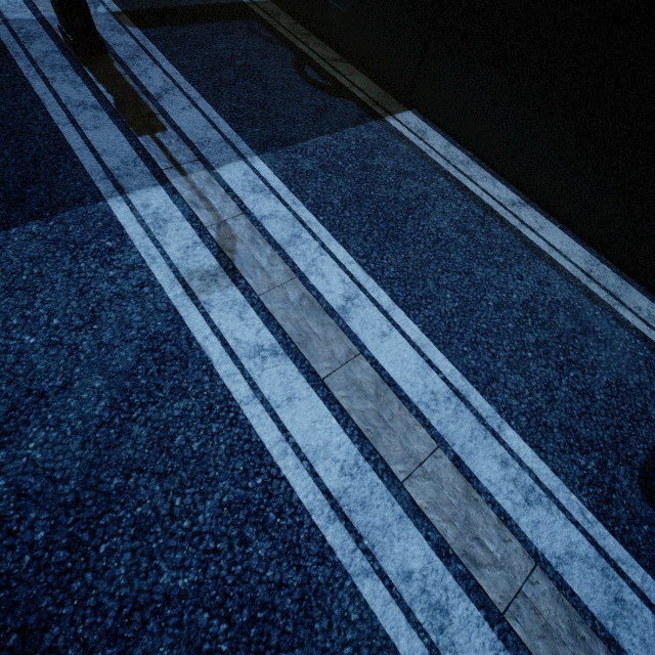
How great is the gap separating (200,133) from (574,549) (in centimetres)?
704

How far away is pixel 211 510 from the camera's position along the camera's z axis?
9.09 feet

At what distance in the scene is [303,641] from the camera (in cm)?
246

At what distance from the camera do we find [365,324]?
12.9 feet

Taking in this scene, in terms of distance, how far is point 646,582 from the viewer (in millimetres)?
3043

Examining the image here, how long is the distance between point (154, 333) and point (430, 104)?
6.48 metres

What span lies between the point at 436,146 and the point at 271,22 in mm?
5130

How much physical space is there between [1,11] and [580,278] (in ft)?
36.0

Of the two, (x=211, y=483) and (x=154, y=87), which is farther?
(x=154, y=87)

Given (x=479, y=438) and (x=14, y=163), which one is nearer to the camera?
(x=479, y=438)

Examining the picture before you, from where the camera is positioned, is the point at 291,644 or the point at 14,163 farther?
the point at 14,163

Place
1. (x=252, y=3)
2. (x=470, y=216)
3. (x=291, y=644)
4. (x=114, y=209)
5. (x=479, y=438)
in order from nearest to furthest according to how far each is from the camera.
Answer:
1. (x=291, y=644)
2. (x=479, y=438)
3. (x=114, y=209)
4. (x=470, y=216)
5. (x=252, y=3)

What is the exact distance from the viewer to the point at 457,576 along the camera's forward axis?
2.85 m

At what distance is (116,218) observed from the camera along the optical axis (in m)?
4.09

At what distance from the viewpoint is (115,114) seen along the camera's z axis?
5090mm

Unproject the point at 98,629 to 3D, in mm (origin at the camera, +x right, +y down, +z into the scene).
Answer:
(-1619, 2141, 2318)

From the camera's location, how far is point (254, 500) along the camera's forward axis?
9.36ft

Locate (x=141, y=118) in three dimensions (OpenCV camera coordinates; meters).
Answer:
(-2.88, -3.24, 5.07)

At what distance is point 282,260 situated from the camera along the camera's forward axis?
417 cm

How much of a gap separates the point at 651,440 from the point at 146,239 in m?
6.42

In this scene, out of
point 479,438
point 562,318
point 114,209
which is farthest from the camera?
point 562,318

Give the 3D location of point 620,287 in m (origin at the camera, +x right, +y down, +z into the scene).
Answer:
(4.48, -0.62, 5.00)

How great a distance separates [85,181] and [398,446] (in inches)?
200
